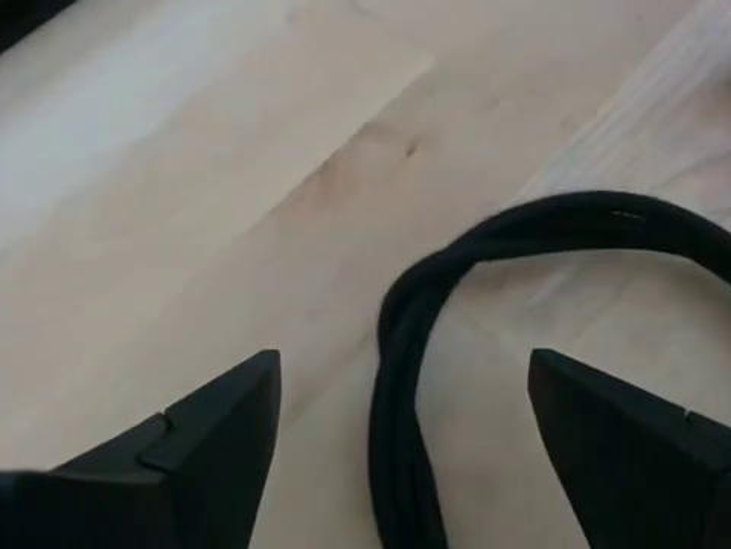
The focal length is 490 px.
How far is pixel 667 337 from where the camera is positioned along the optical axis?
0.122m

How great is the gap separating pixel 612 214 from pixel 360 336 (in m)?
0.071

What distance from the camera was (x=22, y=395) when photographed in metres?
0.125

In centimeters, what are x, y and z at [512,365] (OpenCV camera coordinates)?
(3.6, 2.2, 12.2)

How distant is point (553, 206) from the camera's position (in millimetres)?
126

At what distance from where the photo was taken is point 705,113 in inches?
5.65

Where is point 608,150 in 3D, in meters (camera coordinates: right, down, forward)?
(0.069, -0.035, 0.141)

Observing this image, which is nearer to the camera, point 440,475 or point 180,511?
point 180,511

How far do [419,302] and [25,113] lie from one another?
14.1 centimetres

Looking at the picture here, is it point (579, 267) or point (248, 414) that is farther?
point (579, 267)

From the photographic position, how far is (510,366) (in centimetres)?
12.1

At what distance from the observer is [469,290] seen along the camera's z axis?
12.9 cm

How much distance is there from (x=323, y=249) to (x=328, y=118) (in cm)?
4.3

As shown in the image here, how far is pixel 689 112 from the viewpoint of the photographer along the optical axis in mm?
144

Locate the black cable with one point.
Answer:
[597, 229]

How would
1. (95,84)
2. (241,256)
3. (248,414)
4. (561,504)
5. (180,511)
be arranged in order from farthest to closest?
(95,84), (241,256), (561,504), (248,414), (180,511)

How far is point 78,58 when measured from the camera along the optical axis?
164 mm

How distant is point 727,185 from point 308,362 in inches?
4.84
